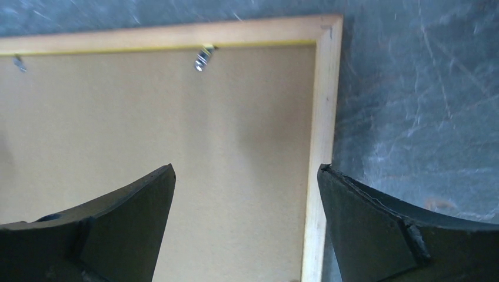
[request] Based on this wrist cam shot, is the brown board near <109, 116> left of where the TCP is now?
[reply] Yes
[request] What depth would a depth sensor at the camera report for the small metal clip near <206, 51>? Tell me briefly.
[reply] 206 millimeters.
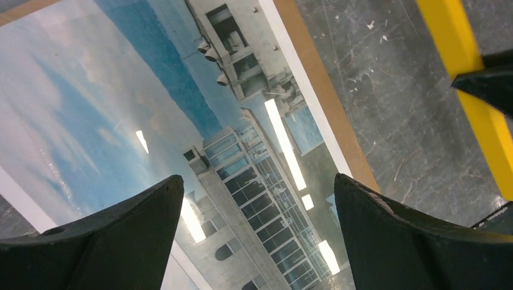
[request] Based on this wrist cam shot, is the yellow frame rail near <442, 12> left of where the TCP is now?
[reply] No
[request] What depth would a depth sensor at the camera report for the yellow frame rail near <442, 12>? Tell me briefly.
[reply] 223 millimeters.
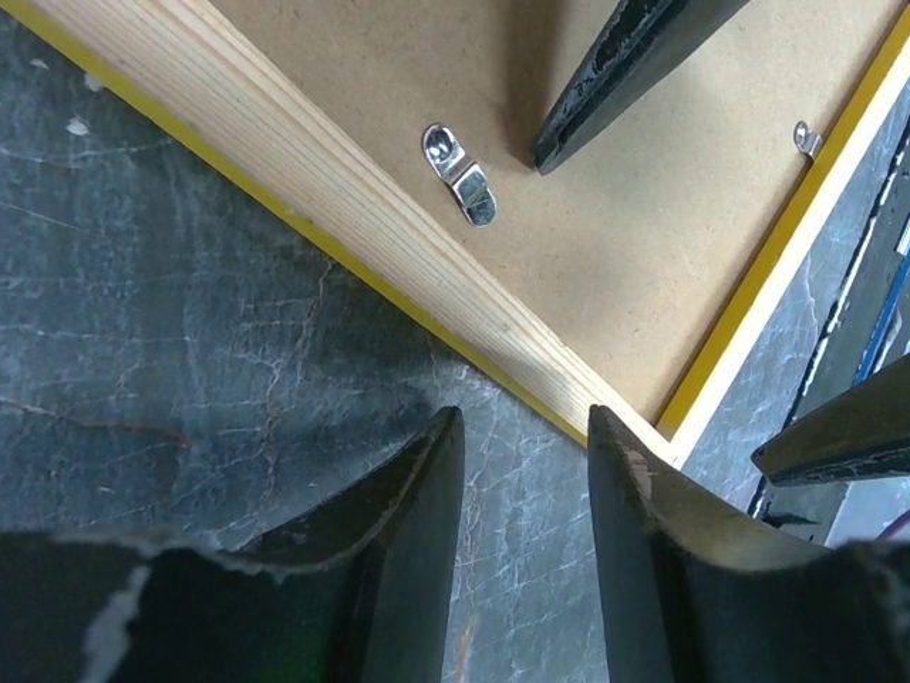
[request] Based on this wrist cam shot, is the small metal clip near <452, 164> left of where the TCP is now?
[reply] Yes
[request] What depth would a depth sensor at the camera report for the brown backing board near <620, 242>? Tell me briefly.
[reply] 163 millimeters.
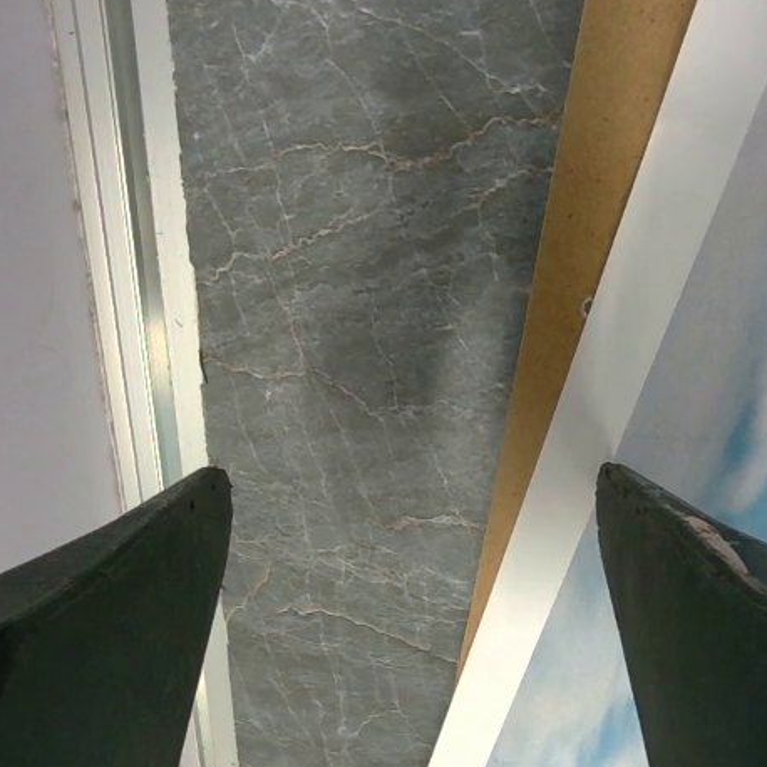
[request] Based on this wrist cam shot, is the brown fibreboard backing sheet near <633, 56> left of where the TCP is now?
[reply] No
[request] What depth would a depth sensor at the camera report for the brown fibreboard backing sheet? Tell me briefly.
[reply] 121 millimeters.
